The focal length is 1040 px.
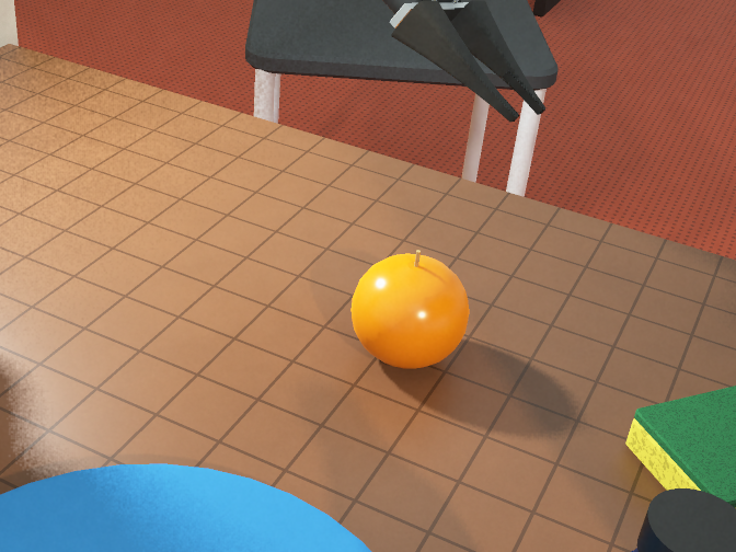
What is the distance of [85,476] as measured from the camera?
500mm

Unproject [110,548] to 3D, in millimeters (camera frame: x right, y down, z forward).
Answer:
(-120, 127, 479)

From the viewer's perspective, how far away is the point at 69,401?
57.1cm

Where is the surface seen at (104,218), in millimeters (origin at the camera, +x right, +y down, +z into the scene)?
(-188, -41, 734)

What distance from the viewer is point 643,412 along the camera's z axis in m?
0.571

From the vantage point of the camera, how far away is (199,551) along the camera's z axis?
0.483m

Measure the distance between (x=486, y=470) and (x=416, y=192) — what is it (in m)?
0.302

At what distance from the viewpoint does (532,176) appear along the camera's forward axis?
2.175 m

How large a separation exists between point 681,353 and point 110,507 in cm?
37.0

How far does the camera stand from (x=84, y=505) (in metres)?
0.491

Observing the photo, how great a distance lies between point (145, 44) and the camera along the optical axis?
101.74 inches

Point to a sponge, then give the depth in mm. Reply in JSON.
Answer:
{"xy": [733, 445], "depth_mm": 556}

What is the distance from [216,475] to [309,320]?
0.548 feet

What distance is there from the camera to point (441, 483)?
0.548 metres

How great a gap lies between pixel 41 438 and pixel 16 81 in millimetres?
469
